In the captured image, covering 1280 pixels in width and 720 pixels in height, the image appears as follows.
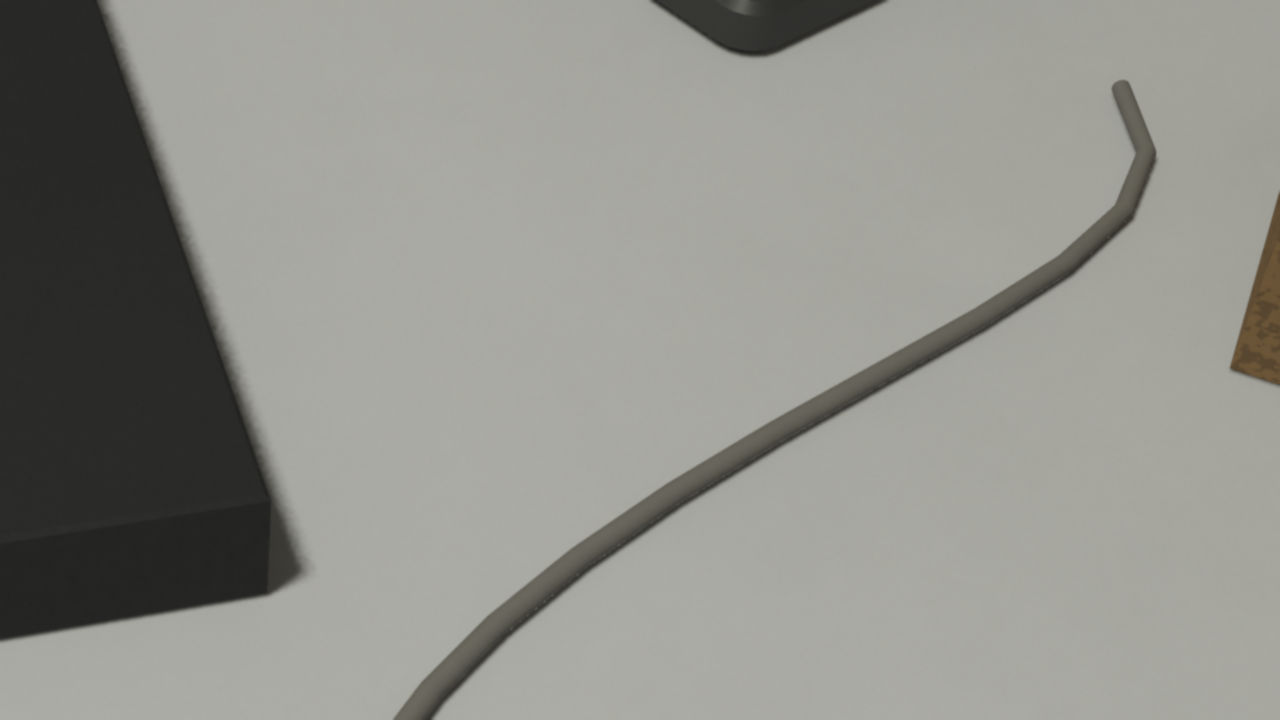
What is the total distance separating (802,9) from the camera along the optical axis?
0.488 metres

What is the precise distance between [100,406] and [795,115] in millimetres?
164

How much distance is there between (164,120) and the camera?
1.473ft

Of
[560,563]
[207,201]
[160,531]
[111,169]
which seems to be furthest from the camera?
[207,201]

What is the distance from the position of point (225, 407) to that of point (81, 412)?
0.067ft

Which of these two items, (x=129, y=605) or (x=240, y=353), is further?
(x=240, y=353)

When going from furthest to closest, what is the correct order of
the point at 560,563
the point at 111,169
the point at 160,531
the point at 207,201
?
the point at 207,201 → the point at 111,169 → the point at 560,563 → the point at 160,531

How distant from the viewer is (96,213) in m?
0.395

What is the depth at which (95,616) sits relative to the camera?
0.357m

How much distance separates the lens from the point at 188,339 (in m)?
0.376

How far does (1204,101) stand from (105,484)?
246 mm

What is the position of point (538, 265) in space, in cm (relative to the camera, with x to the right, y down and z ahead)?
(-1.7, -1.6, 43.2)

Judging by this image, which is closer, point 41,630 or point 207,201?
point 41,630

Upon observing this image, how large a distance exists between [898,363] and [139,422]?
129mm

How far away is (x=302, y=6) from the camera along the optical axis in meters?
0.481

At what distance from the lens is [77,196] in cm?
39.7

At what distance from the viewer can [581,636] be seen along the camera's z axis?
0.369 meters

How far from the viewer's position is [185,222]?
16.87 inches

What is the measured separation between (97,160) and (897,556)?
5.62 inches

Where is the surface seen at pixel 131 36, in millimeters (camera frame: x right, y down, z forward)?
(-94, -60, 467)

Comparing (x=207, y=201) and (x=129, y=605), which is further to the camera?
(x=207, y=201)

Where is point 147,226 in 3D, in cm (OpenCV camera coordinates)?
(-7.7, -2.1, 39.4)

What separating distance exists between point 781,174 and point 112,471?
0.155 metres
